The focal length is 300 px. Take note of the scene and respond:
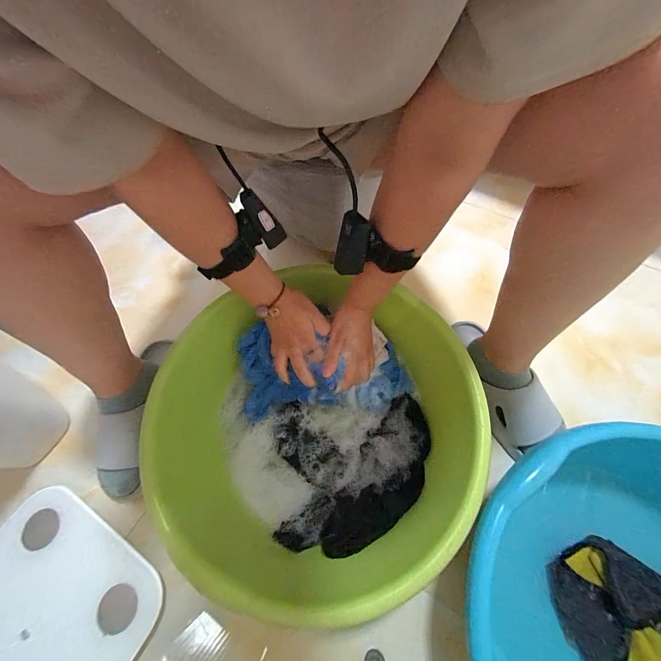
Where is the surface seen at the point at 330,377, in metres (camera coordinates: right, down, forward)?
(0.000, 0.070, 0.442)

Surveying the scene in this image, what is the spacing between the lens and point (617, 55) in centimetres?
18.1

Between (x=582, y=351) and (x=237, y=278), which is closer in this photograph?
(x=237, y=278)

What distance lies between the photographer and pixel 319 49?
0.165 metres

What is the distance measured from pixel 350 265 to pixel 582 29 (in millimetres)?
240

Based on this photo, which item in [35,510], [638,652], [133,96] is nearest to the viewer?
[133,96]

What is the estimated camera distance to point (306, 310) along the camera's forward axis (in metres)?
0.434

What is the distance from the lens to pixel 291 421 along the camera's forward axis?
53.2cm

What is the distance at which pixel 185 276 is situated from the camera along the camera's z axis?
2.313 feet

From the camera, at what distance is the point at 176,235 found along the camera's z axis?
0.323 m

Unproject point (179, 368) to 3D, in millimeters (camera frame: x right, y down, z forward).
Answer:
(-226, 57, 443)

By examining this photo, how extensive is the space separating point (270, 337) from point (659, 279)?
2.777 ft

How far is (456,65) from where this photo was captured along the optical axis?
0.189m

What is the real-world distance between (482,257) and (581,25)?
618 millimetres

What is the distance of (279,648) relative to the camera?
662 millimetres

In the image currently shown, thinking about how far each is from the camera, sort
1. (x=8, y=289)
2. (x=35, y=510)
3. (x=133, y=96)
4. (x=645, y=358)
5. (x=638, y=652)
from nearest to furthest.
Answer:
(x=133, y=96) < (x=8, y=289) < (x=638, y=652) < (x=35, y=510) < (x=645, y=358)

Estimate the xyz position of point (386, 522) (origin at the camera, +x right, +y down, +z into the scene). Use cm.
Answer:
(8.0, 27.6, 42.5)

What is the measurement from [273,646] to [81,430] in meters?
0.629

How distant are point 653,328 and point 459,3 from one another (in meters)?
0.782

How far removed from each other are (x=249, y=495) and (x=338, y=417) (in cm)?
18.9

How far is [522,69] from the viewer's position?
0.178 m

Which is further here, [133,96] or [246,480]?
[246,480]

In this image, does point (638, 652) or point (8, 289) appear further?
point (638, 652)
